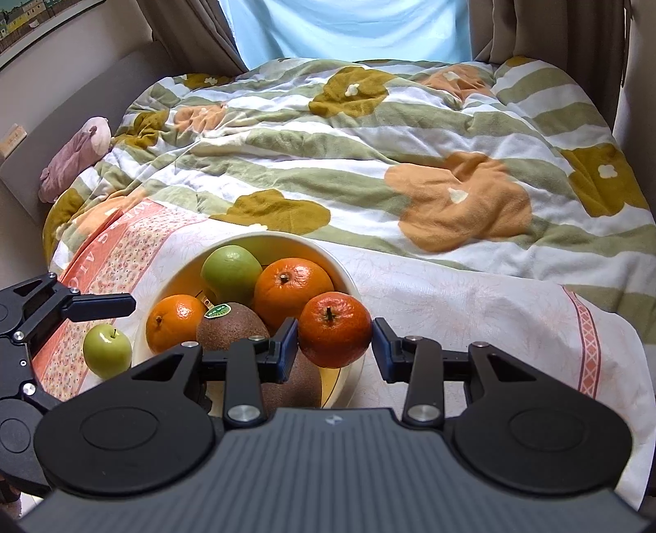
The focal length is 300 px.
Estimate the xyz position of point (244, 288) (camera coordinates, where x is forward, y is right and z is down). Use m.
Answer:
(0.227, -0.067, 0.027)

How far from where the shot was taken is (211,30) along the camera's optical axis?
3.655ft

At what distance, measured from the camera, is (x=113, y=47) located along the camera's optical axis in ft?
3.267

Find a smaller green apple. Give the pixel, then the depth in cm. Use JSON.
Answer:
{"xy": [107, 345], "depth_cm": 21.9}

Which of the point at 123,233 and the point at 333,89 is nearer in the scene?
the point at 123,233

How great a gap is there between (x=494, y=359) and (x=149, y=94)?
1.536 meters

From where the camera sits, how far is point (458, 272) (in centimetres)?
25.0

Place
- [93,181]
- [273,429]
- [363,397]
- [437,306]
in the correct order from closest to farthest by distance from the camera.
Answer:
[273,429] → [363,397] → [437,306] → [93,181]

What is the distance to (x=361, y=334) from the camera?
127 millimetres

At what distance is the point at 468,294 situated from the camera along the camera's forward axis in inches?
8.83

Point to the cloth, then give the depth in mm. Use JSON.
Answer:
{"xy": [472, 312], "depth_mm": 214}

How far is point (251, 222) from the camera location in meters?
0.614

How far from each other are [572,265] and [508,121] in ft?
1.187

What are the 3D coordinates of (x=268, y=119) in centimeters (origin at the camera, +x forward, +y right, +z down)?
(85.0, -18.9, -39.8)

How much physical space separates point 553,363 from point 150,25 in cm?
199.2

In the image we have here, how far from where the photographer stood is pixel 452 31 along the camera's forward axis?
3.096 ft

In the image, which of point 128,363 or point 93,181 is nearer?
point 128,363

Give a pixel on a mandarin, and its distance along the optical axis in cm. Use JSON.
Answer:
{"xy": [334, 334], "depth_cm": 12.4}

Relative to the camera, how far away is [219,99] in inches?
41.85

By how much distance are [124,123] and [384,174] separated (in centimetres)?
119.9
